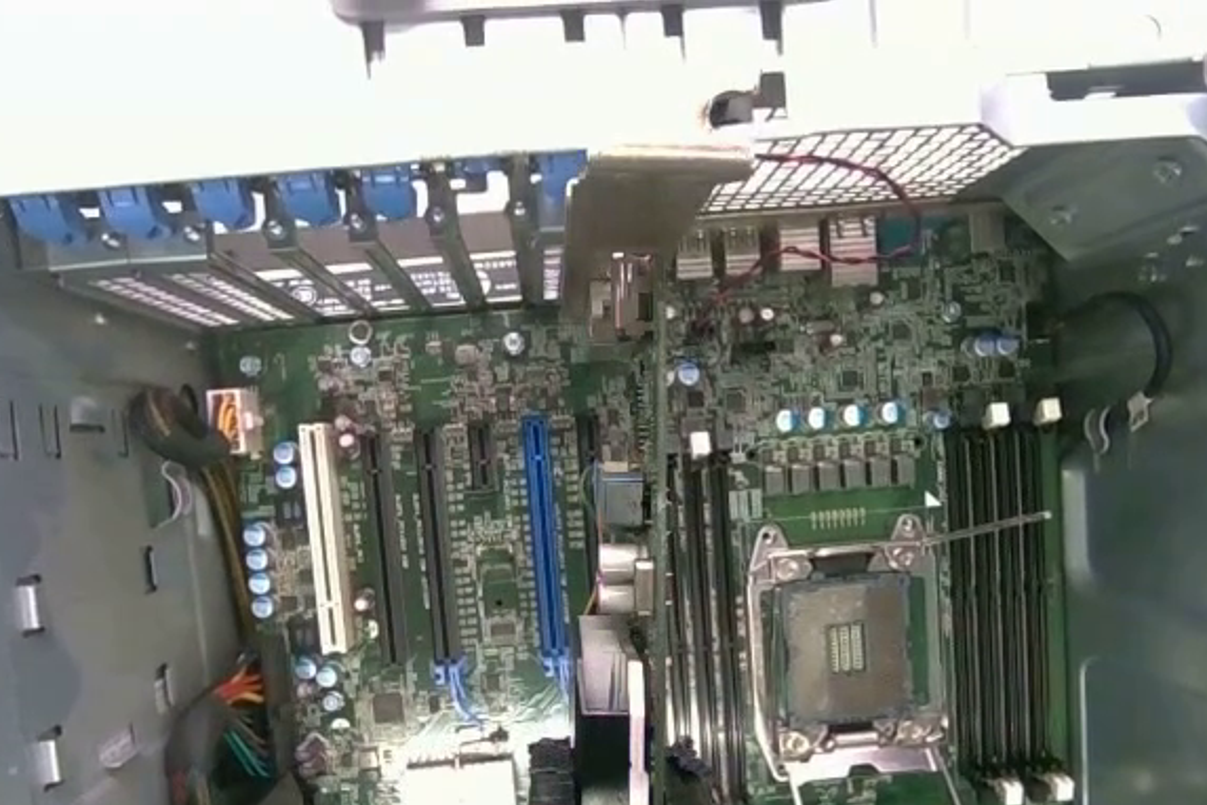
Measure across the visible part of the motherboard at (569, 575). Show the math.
Actual size: about 31.7 cm
Edge pixels: (252, 588), (1060, 556)
Apparent size = sqrt((1060 - 252)^2 + (588 - 556)^2) = 809 px
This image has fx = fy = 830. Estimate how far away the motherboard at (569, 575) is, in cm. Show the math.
Distance = focal length * actual size / apparent size = 830 * 31.7 / 809 = 32.5 cm
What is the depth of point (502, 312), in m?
0.32
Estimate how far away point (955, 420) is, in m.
0.32
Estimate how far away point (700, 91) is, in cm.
16.7
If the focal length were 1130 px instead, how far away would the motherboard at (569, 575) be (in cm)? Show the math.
Distance = focal length * actual size / apparent size = 1130 * 31.7 / 809 = 44.3 cm
